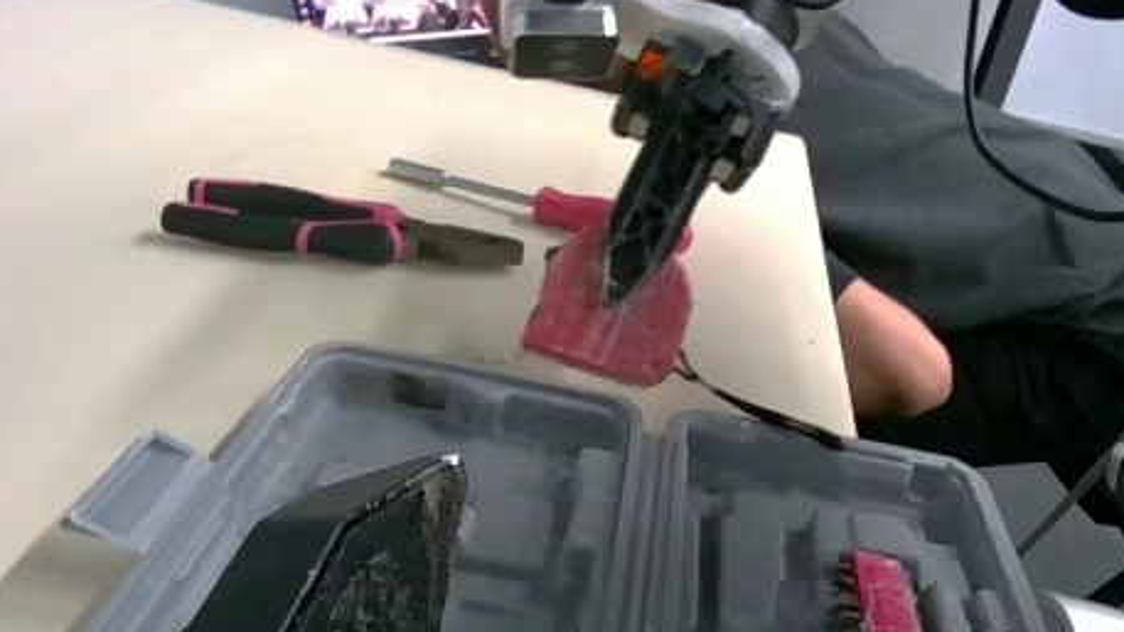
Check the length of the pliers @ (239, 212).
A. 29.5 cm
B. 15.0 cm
B.

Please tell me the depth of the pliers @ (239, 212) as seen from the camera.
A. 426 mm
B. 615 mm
A.

